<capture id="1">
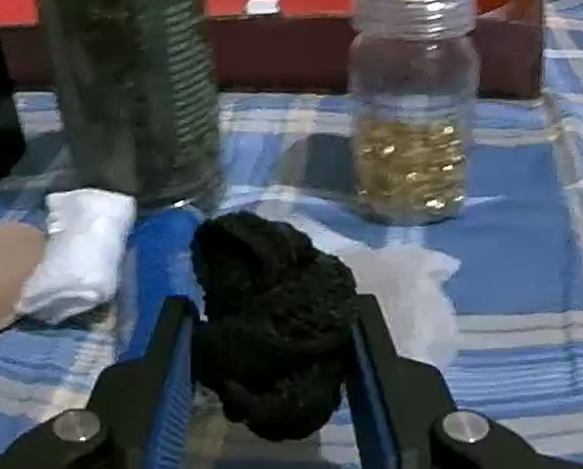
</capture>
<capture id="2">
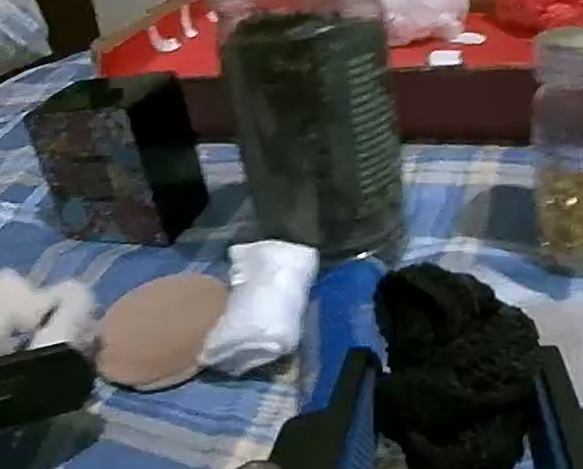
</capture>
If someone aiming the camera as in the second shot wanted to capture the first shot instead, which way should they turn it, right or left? right
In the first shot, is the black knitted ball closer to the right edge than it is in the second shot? no
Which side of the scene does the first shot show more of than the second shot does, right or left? right
